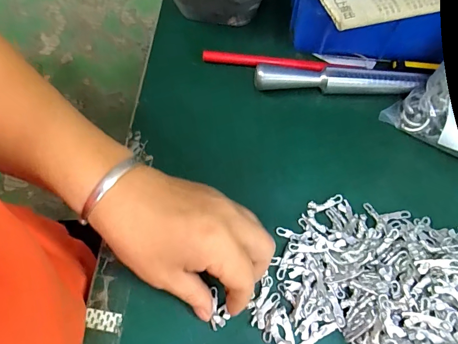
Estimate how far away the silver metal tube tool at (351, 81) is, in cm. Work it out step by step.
Edge pixels: (254, 77), (424, 82)
Real size across the line of sight ≈ 15.1 cm
Size in the image = √((424 - 254)² + (82 - 77)²) = 170 px
Focal length ≈ 360 px
Depth = focal length × real size / size in the image = 360 × 15.1 / 170 = 32.0 cm
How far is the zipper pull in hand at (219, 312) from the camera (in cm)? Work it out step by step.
Edge pixels: (215, 286), (215, 331)
Real size across the line of sight ≈ 3.2 cm
Size in the image = 331 - 286 = 45 px
Depth = focal length × real size / size in the image = 360 × 3.2 / 45 = 25.6 cm
